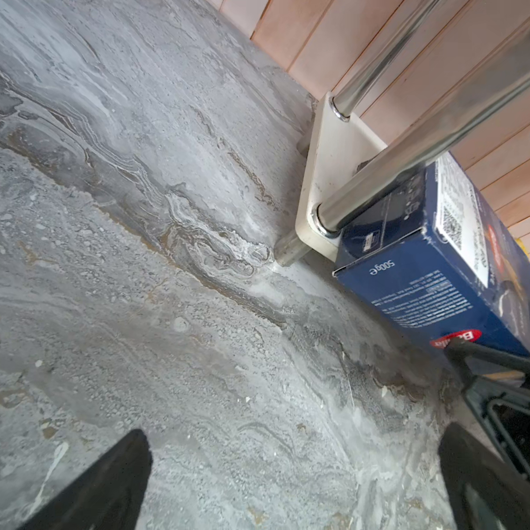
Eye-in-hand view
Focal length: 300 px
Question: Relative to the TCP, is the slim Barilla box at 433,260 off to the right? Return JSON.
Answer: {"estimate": true}

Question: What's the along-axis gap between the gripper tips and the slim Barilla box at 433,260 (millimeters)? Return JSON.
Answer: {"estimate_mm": 95}

